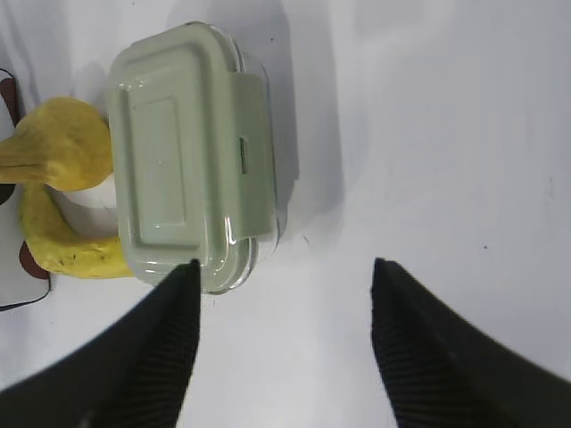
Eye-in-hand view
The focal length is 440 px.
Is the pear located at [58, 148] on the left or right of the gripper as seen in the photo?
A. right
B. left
B
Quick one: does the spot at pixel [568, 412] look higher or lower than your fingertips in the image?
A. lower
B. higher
A
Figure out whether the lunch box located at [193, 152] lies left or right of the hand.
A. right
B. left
B
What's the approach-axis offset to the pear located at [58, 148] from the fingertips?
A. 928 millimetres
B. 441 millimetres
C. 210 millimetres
C
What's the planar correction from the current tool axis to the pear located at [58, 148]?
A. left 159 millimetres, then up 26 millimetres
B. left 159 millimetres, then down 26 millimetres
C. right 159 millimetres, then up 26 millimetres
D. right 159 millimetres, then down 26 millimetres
B
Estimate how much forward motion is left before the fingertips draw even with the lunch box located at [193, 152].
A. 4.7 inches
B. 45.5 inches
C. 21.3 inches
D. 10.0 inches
A
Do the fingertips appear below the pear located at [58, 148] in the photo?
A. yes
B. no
A
